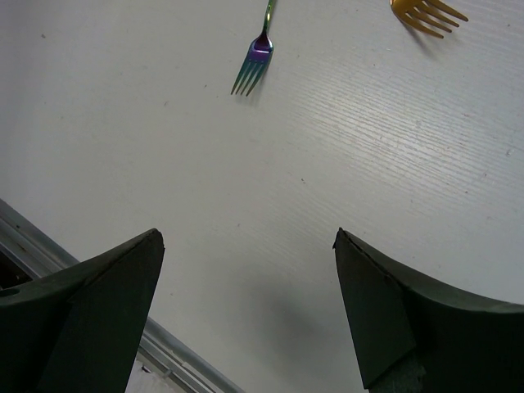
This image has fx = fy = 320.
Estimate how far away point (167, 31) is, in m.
0.323
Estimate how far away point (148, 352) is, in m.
0.332
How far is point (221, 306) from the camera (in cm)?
30.4
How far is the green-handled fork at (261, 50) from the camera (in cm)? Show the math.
Physical span: about 2.4 cm
Edges: (249, 45), (272, 55)
Span in pixels = sqrt((272 - 249)^2 + (55 - 45)^2) = 25 px
Distance from the camera = focal length * physical span / span in pixels = 320 * 2.4 / 25 = 30.7 cm
